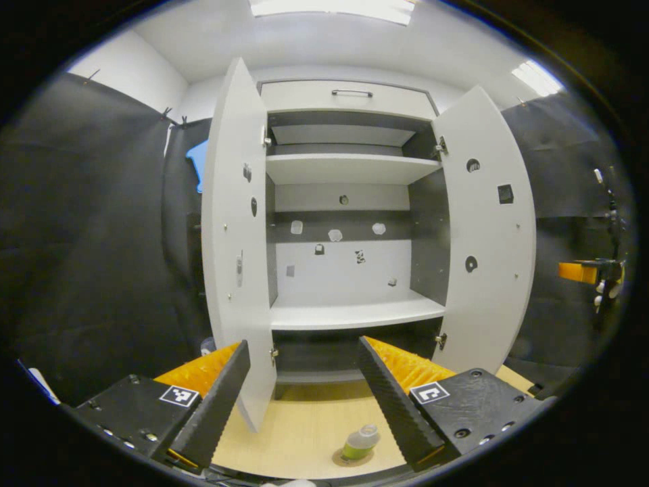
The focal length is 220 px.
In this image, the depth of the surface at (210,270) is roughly 201 mm.
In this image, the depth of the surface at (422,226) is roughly 671 mm.
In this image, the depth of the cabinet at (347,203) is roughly 742 mm.
